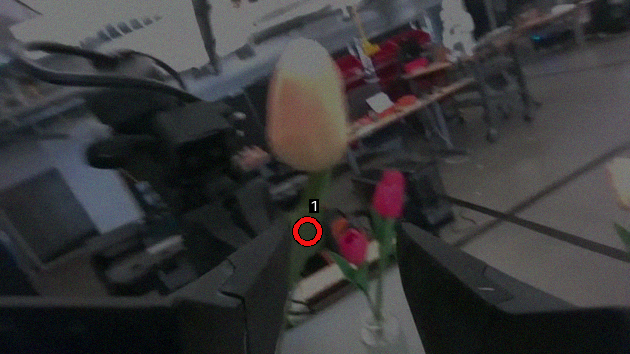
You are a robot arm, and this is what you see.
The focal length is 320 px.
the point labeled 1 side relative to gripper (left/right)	left
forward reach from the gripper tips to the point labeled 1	0.048 m
